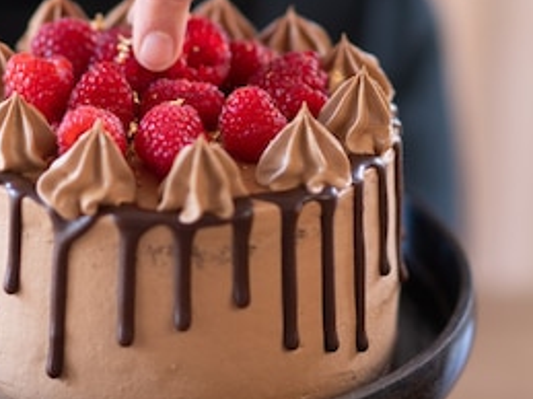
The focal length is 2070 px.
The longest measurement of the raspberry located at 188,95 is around 24 mm.
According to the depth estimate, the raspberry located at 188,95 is 627 mm from the camera.
